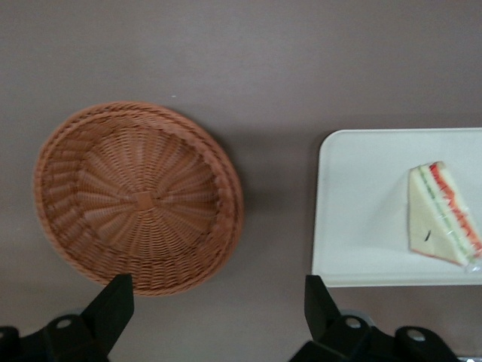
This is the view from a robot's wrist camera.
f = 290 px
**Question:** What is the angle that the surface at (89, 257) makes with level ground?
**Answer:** 59 deg

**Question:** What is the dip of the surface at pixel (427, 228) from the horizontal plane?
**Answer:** 88 deg

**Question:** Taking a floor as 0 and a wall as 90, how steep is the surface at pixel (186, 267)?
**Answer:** 53 deg

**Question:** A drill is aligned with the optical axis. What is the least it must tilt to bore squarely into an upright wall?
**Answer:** 73 deg

